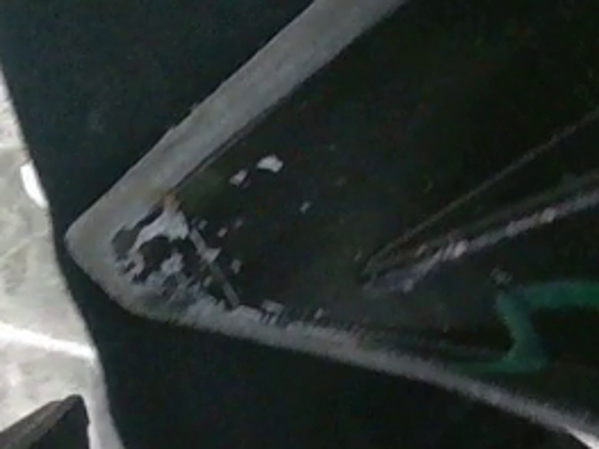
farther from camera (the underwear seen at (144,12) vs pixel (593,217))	the underwear seen at (144,12)
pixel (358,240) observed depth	10cm
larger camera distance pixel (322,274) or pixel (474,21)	pixel (322,274)
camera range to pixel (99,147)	11cm
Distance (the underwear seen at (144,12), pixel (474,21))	4cm
